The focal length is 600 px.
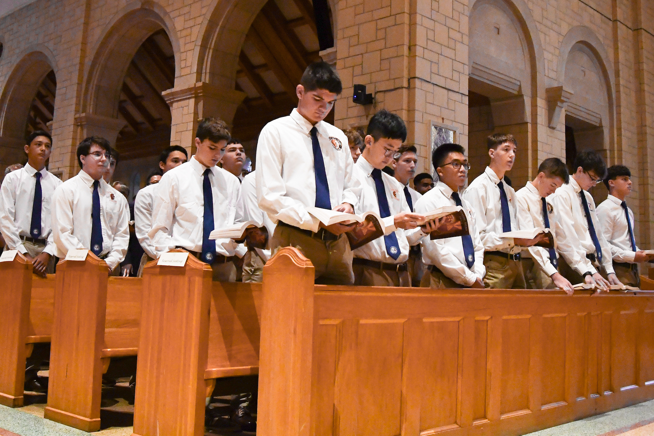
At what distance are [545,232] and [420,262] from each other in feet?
2.49

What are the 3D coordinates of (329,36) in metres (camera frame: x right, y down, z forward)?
(0.04, -2.26, 7.45)

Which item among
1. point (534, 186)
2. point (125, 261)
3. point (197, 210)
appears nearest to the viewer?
point (197, 210)

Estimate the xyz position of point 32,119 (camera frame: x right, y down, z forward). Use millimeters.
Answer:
(-8177, -2729, 16594)

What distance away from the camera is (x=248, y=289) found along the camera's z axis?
99.1 inches

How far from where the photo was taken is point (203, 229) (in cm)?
317

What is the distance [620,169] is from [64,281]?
4538 millimetres

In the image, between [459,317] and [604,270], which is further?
[604,270]

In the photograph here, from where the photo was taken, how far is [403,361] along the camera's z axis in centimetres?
238

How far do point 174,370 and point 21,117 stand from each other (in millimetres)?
11909

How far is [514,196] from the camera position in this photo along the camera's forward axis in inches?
152

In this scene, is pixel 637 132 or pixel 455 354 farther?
pixel 637 132

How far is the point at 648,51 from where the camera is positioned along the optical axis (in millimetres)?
10156

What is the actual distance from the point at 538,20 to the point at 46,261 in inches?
283

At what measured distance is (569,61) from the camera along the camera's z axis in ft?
29.6

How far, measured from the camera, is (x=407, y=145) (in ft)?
13.9

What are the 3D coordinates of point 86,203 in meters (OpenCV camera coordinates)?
(-1.53, -0.10, 3.79)

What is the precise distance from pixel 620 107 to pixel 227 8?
6384mm

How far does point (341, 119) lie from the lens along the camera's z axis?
20.8 ft

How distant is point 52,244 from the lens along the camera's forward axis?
12.5 feet

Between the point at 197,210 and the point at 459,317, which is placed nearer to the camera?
the point at 459,317

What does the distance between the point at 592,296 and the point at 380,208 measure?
4.91 ft

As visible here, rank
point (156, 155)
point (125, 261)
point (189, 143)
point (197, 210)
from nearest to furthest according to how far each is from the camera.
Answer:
point (197, 210), point (125, 261), point (189, 143), point (156, 155)
